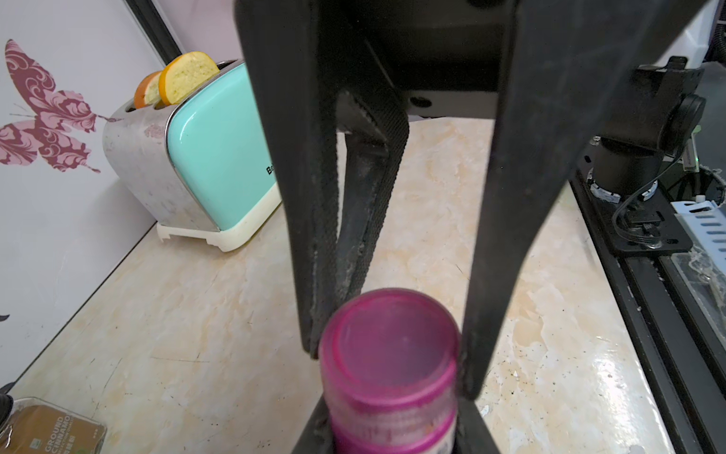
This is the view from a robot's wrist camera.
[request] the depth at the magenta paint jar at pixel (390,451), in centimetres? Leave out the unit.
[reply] 6.5
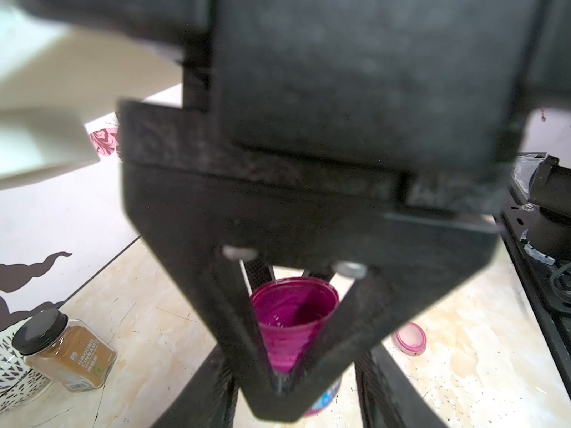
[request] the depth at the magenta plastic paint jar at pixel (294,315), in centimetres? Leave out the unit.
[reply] 10.3
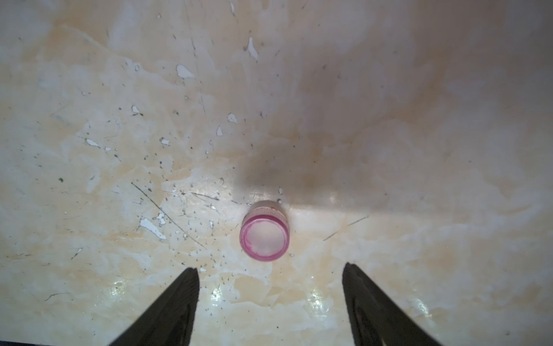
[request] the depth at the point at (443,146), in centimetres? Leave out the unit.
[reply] 11.3
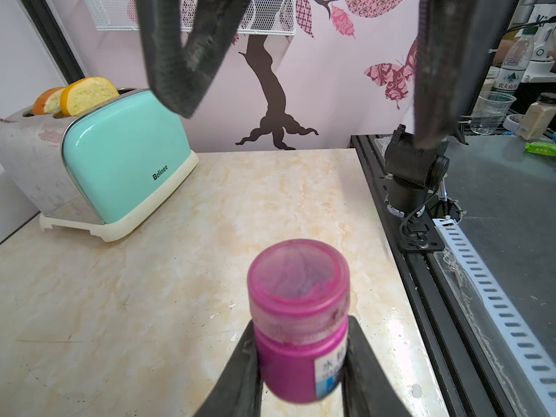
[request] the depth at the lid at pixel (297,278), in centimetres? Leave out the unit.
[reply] 7.3
